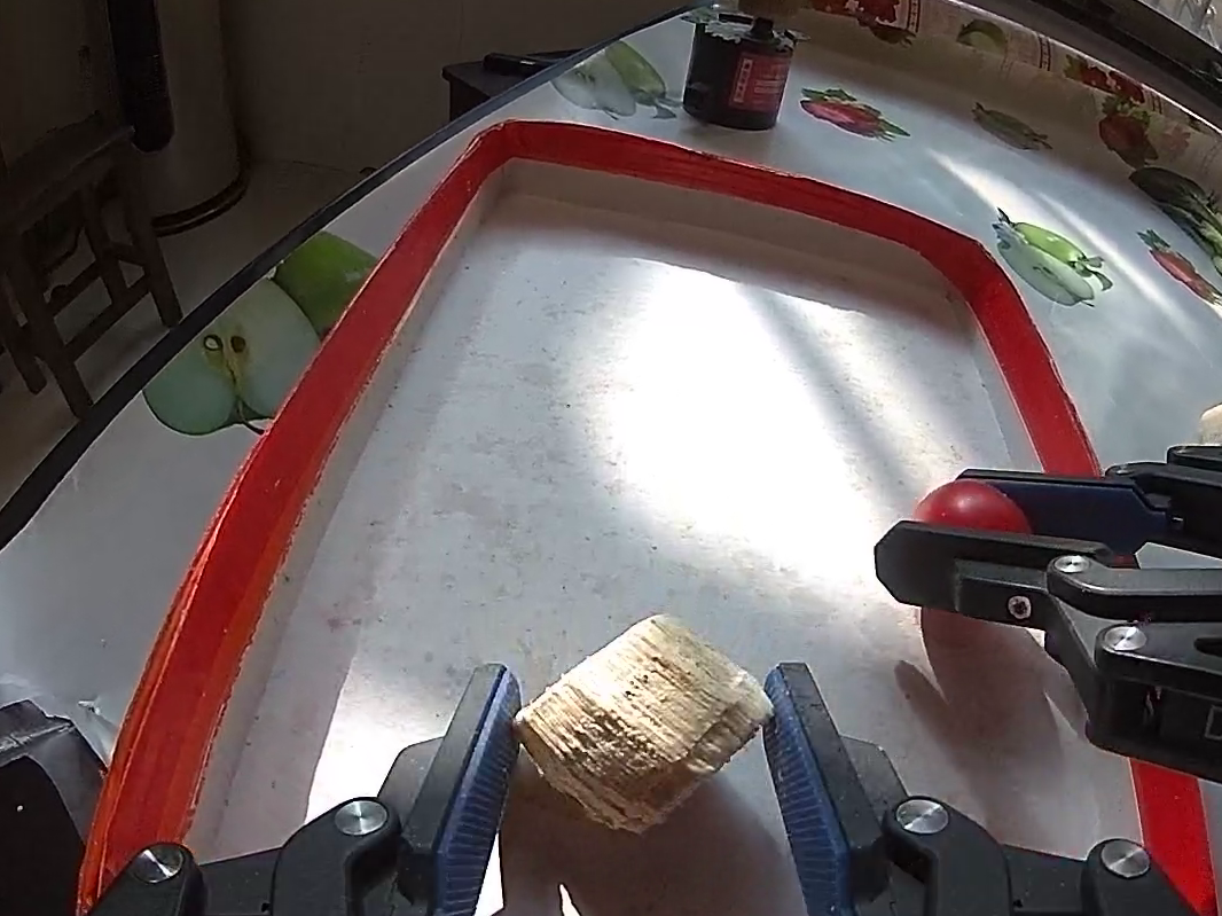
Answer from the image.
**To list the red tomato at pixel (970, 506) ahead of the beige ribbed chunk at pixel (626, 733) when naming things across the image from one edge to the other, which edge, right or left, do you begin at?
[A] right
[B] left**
[A] right

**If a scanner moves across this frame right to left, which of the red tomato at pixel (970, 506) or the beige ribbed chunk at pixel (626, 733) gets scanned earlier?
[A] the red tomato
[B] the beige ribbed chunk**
[A] the red tomato

